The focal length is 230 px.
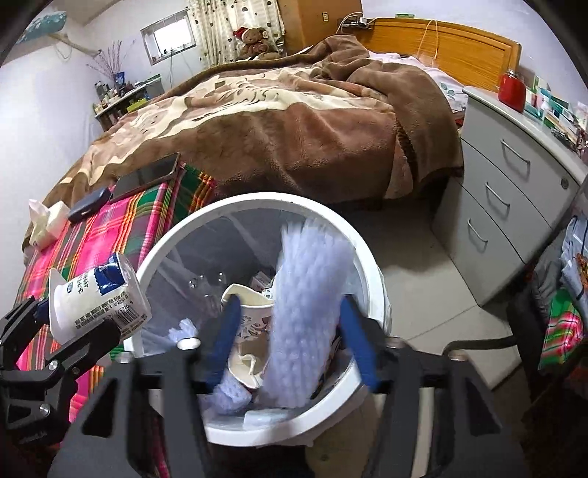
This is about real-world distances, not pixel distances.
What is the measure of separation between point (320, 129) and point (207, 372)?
54.6cm

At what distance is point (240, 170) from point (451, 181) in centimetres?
62.8

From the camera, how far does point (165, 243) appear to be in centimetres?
22.5

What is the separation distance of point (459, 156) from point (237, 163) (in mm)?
608

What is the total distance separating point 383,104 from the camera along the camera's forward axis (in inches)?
19.43

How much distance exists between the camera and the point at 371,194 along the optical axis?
1.899 feet

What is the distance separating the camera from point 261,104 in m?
0.538

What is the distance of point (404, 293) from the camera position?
0.643 m

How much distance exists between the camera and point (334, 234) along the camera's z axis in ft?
0.674

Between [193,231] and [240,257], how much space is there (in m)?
0.074

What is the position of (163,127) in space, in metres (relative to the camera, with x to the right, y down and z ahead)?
(-0.477, -0.448, 0.689)

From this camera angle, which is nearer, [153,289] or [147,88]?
[153,289]

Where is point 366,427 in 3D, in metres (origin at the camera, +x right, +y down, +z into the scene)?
(0.196, 0.454, 0.399)

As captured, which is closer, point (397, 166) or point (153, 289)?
point (153, 289)

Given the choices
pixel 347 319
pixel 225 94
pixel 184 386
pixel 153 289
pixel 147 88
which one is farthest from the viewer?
pixel 147 88

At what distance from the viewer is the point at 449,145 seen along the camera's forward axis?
0.460 m

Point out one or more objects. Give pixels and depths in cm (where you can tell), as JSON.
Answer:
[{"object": "grey drawer cabinet", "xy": [515, 183]}, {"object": "bin", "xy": [257, 200], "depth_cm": 24.1}, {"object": "white foam net sleeve", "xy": [304, 320]}, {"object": "paper cup", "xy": [250, 320], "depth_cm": 18.4}, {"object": "tissue pack", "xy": [48, 220]}]

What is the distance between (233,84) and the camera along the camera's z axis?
0.883m
